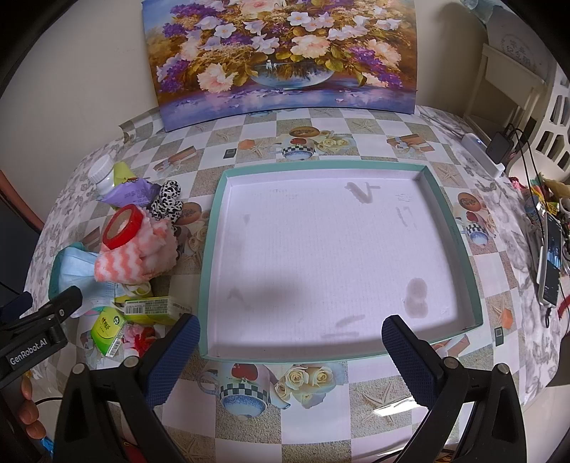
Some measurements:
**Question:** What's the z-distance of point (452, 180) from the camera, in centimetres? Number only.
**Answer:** 28.2

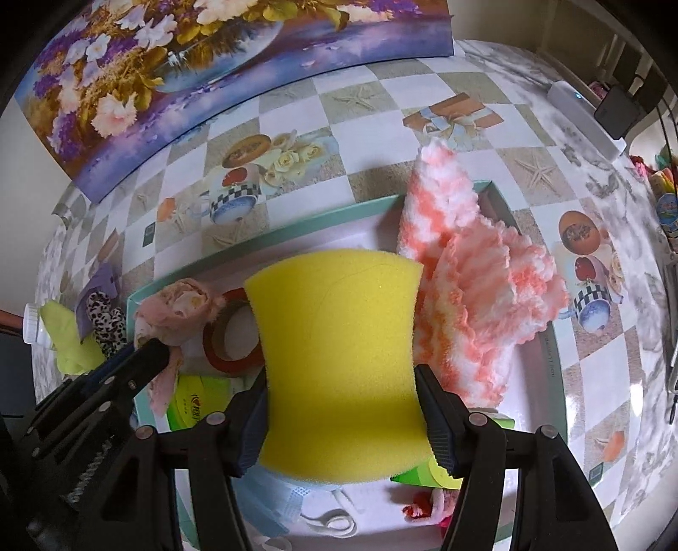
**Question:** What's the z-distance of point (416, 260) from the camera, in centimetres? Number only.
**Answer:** 14.1

